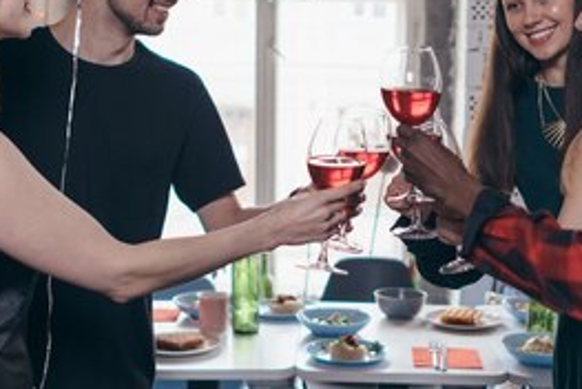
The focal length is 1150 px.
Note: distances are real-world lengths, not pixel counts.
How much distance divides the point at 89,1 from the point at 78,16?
0.15 feet

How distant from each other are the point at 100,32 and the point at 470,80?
7.01 ft

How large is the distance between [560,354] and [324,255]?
57cm

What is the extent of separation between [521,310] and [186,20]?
1788 millimetres

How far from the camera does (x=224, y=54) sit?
456 cm

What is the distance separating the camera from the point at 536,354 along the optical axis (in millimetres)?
3091

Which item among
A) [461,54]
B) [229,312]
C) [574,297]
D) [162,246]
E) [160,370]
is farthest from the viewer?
[461,54]

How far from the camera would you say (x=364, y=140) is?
1.92 m

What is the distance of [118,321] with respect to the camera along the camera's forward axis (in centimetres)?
219

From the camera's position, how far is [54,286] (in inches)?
85.6

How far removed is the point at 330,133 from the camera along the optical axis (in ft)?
6.37

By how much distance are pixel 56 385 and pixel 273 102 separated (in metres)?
2.54

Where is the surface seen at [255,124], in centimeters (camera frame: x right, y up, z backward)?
(-14, 28, -460)

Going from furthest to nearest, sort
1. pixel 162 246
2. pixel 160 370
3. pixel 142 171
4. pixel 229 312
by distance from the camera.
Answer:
1. pixel 229 312
2. pixel 160 370
3. pixel 142 171
4. pixel 162 246

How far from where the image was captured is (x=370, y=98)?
4.56m

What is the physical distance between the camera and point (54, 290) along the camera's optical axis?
2.18 metres

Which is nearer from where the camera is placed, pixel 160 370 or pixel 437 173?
pixel 437 173

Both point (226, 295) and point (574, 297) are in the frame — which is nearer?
point (574, 297)

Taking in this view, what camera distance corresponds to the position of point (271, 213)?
1.80 metres

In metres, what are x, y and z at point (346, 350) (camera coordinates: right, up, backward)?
(0.15, -0.41, -3.06)

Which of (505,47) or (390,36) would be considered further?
(390,36)

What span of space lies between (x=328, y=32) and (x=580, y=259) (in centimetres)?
318

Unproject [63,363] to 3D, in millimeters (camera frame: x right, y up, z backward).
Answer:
(-425, -316, -2177)
